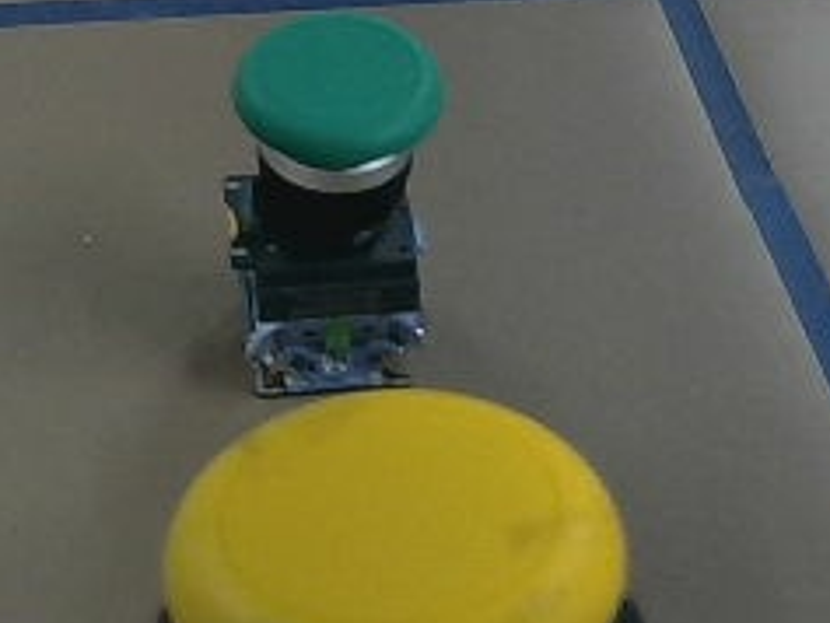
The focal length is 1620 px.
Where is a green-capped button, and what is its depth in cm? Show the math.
Pixel: (334, 92)
Opposite edges: (236, 92), (443, 92)
Size in pixels = 443 − 236 = 207 px
Real size ≈ 3.7 cm
Distance = focal length × real size / size in pixels = 1620 × 3.7 / 207 = 29.0 cm
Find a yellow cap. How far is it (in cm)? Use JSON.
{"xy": [397, 558], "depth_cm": 14.0}
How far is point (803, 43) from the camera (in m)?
0.417
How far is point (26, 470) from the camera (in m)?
0.325
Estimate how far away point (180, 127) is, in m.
0.397
